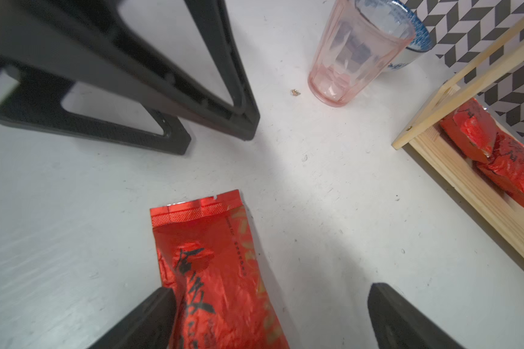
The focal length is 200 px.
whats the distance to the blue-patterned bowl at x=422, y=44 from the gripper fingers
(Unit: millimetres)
318
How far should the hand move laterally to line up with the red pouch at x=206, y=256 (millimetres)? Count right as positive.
-28
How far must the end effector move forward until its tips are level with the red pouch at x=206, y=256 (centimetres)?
1.7
